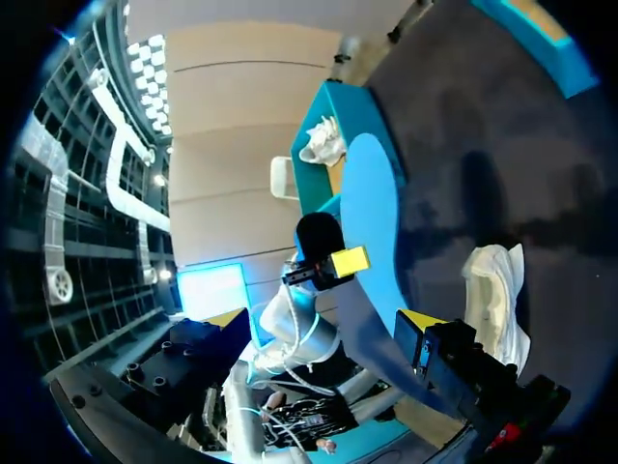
Which is closer: the point at (488, 189), the point at (268, 261)?
1) the point at (268, 261) 2) the point at (488, 189)
2
How far from the camera would you say the point at (372, 347) is?
1) 1.2 ft 2) 2.2 ft
2
camera to the point at (256, 97) longer than camera to the point at (263, 138)?
1) Yes 2) No
2
Tell me the distance between the point at (372, 347) and the point at (256, 273).
1) 1.1 ft 2) 2.3 ft 3) 5.0 ft 4) 0.5 ft
3
Guess how far the point at (260, 79) is from the lens.
1) 18.8 ft 2) 5.0 ft 3) 9.7 ft 4) 36.5 ft
2
Tell me the distance from the viewpoint to the point at (256, 273).
1) 3.3 ft 2) 6.3 ft
2
